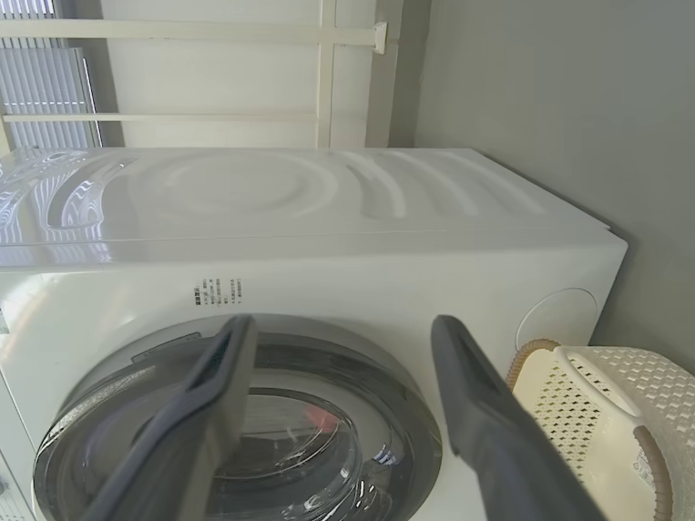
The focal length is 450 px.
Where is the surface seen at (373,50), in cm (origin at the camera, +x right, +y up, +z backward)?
(5.9, 50.0, -106.0)

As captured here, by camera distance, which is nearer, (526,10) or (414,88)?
(526,10)

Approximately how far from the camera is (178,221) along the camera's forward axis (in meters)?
0.44

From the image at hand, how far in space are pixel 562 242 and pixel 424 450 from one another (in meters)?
0.27

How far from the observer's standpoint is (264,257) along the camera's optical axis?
15.79 inches

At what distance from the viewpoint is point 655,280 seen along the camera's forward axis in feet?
1.59

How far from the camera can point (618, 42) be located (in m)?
0.51

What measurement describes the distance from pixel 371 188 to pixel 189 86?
2.264ft

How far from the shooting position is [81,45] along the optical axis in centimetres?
93.4

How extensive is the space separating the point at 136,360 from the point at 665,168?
0.56 metres

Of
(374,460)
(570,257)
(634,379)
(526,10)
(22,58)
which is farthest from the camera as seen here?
(22,58)

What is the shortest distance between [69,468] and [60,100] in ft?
2.84

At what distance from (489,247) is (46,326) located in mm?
422

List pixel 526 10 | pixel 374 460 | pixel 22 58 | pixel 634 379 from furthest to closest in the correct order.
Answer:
pixel 22 58 > pixel 526 10 > pixel 374 460 > pixel 634 379

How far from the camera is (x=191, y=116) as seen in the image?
1.02m

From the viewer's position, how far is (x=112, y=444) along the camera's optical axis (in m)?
0.45

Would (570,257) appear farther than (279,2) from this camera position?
No

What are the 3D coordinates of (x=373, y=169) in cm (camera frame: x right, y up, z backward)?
(3.3, 11.9, -59.1)

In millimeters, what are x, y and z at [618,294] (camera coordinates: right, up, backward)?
(315, -40, -530)

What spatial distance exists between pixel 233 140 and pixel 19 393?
2.610 ft

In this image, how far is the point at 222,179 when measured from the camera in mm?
533

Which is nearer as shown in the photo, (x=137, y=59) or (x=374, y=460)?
(x=374, y=460)

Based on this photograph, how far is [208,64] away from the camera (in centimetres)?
100.0
